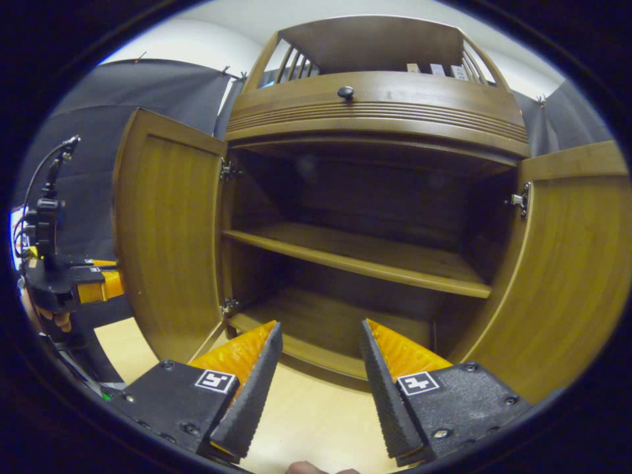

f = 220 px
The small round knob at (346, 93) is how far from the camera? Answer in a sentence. That's 244 mm.
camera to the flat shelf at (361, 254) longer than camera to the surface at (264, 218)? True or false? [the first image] false
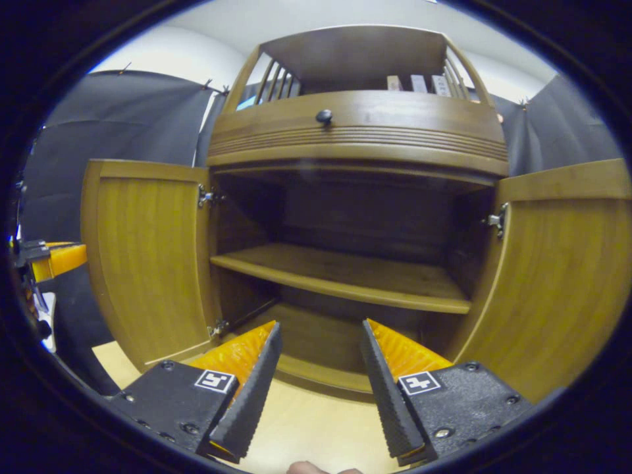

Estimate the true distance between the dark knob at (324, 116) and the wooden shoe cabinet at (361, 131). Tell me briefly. Close to 61 mm.
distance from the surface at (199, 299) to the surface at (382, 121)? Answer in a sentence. The distance is about 530 mm.
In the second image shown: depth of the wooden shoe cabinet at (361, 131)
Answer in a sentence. The camera is 267 mm from the wooden shoe cabinet at (361, 131).
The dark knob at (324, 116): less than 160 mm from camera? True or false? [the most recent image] false
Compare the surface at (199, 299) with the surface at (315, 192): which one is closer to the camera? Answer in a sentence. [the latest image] The surface at (199, 299) is nearer.
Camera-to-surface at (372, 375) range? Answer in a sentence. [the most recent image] I'd say 91 mm.
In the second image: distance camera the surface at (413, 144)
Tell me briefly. Looks like 241 mm.
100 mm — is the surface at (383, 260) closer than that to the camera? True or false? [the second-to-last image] false
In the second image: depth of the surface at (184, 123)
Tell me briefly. Close to 801 mm.
